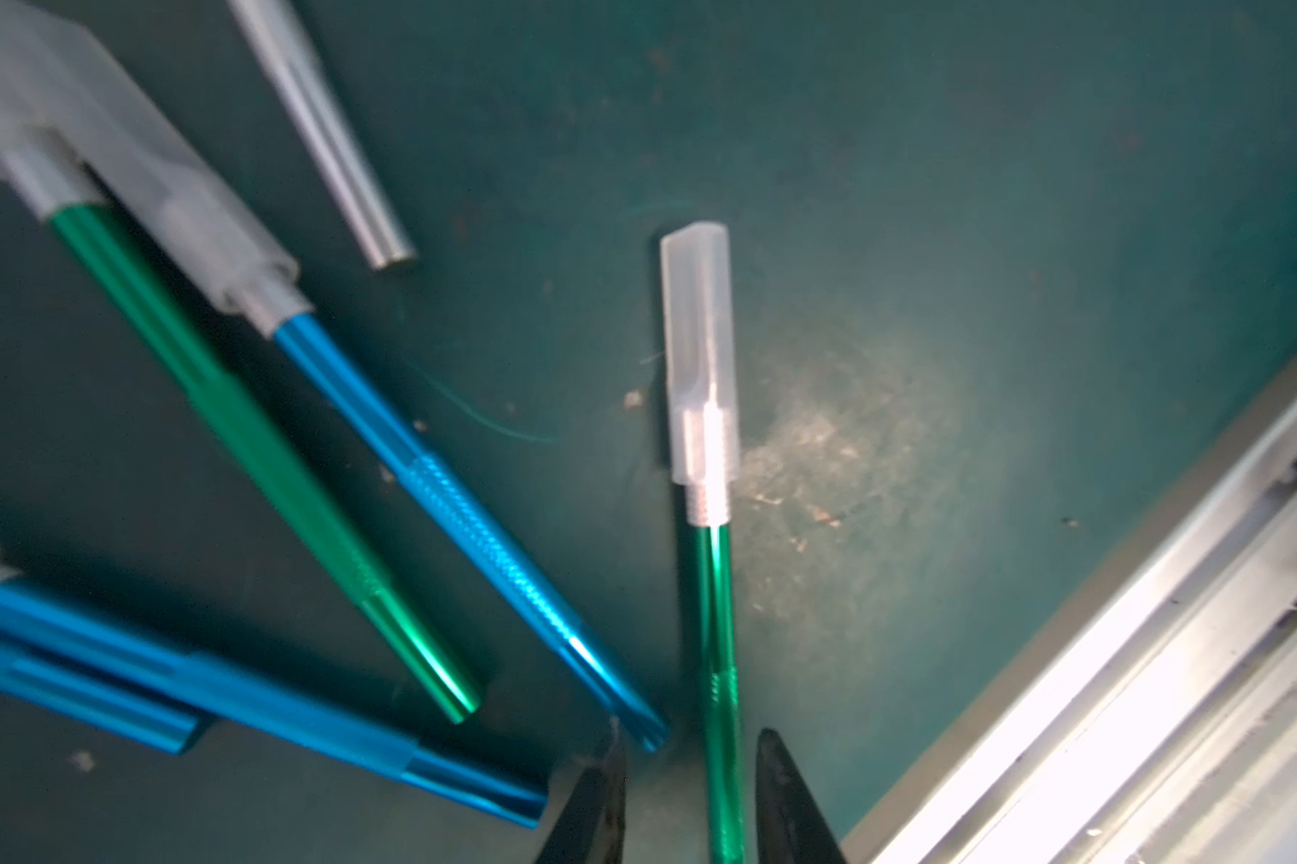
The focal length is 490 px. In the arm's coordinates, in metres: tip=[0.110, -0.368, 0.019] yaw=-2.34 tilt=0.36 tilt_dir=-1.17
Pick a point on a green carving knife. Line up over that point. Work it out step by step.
Green carving knife: at (713, 595)
Where the gripper would land: (686, 709)
Offset right in the picture ~ 0.004 m
Offset up in the picture ~ 0.026 m
Picture right, in the arm's axes = (cos(yaw), sin(yaw)) = (cos(-2.34), sin(-2.34)) = (-0.696, -0.718)
Picture up, in the arm's axes = (-sin(yaw), cos(yaw)) = (0.718, -0.696)
Move = offset right * picture right + offset up * picture up = 0.004 * (-0.696, -0.718) + 0.026 * (0.718, -0.696) = (0.016, -0.021) m
New position = tip + move = (0.110, -0.368) + (0.016, -0.021) = (0.126, -0.389) m
Distance to move = sqrt(0.016**2 + (-0.021)**2) = 0.026 m
Lined up before moving (within 0.02 m)? 0.026 >= 0.02, so no
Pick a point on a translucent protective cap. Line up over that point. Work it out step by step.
Translucent protective cap: at (699, 352)
Where the gripper would land: (686, 709)
Offset right in the picture ~ 0.002 m
Offset up in the picture ~ 0.067 m
Picture right, in the arm's axes = (cos(yaw), sin(yaw)) = (cos(-2.34), sin(-2.34)) = (-0.696, -0.718)
Picture up, in the arm's axes = (-sin(yaw), cos(yaw)) = (0.718, -0.696)
Move = offset right * picture right + offset up * picture up = 0.002 * (-0.696, -0.718) + 0.067 * (0.718, -0.696) = (0.047, -0.048) m
New position = tip + move = (0.110, -0.368) + (0.047, -0.048) = (0.157, -0.416) m
Distance to move = sqrt(0.047**2 + (-0.048)**2) = 0.067 m
Lined up before moving (within 0.02 m)? 0.067 >= 0.02, so no
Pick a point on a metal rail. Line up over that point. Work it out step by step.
Metal rail: at (1134, 672)
Where the gripper would land: (686, 709)
Offset right in the picture ~ 0.107 m
Offset up in the picture ~ -0.002 m
Picture right, in the arm's axes = (cos(yaw), sin(yaw)) = (cos(-2.34), sin(-2.34)) = (-0.696, -0.718)
Picture up, in the arm's axes = (-sin(yaw), cos(yaw)) = (0.718, -0.696)
Move = offset right * picture right + offset up * picture up = 0.107 * (-0.696, -0.718) + (-0.002) * (0.718, -0.696) = (-0.076, -0.075) m
New position = tip + move = (0.110, -0.368) + (-0.076, -0.075) = (0.034, -0.443) m
Distance to move = sqrt((-0.076)**2 + (-0.075)**2) = 0.107 m
Lined up before moving (within 0.02 m)? 0.107 >= 0.02, so no
